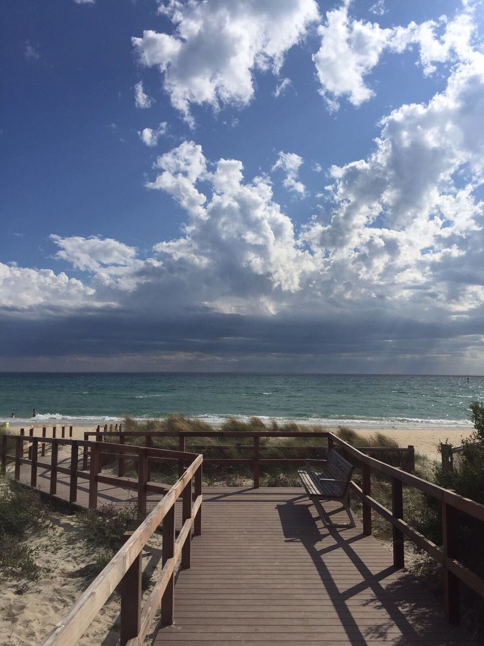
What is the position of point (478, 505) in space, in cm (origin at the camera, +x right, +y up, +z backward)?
(162, -125, -311)

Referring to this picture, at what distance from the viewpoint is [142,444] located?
42.6 ft

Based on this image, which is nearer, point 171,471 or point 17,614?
point 17,614

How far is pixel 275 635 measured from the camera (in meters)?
3.40

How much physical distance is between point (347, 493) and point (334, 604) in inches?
90.3

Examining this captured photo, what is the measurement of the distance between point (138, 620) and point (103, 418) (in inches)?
1339

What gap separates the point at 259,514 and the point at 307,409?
35195 millimetres

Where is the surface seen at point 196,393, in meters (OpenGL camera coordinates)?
(-6.13, -9.39, -60.56)

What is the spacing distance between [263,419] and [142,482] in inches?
1034

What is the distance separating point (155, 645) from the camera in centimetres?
328

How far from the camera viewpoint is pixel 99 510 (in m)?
6.97

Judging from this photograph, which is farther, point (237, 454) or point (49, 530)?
point (237, 454)

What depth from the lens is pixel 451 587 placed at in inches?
140

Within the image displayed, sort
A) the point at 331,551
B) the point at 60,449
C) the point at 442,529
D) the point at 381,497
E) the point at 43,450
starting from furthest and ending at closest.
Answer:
the point at 60,449 → the point at 43,450 → the point at 381,497 → the point at 331,551 → the point at 442,529

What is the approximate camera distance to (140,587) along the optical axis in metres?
2.53

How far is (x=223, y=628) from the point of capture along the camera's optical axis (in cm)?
350

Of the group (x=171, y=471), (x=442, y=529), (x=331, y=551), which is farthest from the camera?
(x=171, y=471)

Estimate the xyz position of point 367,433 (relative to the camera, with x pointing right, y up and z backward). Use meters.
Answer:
(6.72, -5.92, -24.38)

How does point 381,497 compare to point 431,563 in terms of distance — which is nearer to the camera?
point 431,563

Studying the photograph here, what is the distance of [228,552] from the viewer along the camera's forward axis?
5164 mm

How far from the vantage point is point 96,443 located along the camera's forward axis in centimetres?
721

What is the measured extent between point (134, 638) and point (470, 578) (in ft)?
7.50

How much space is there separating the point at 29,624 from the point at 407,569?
3818 mm
